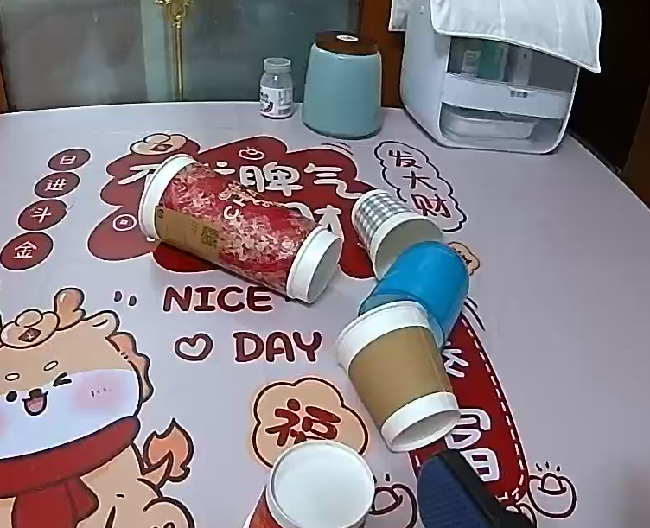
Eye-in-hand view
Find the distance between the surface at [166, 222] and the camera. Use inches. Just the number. 17.9
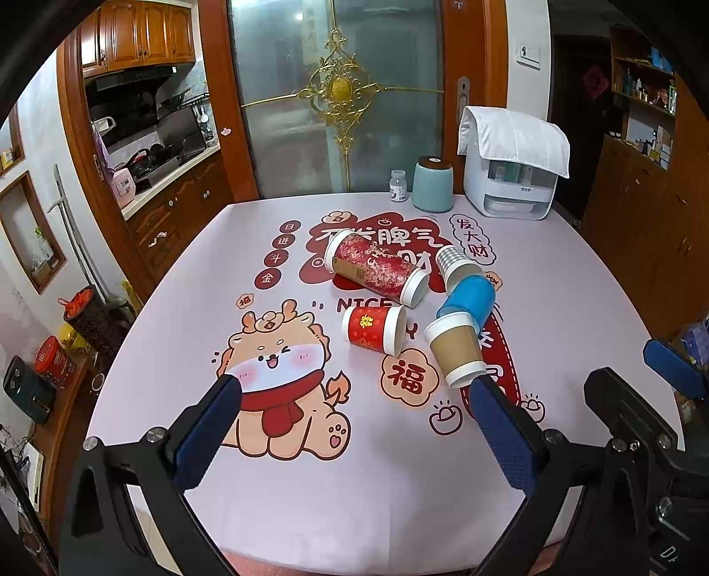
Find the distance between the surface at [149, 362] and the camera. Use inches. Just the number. 15.4
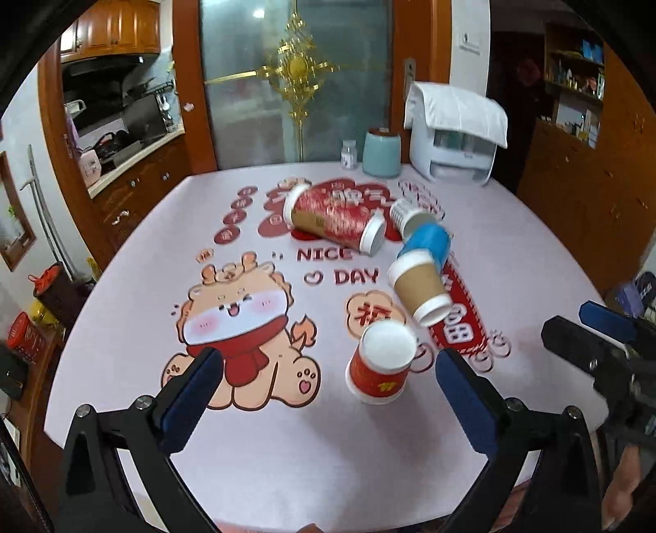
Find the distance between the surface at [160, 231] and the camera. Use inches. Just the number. 20.0
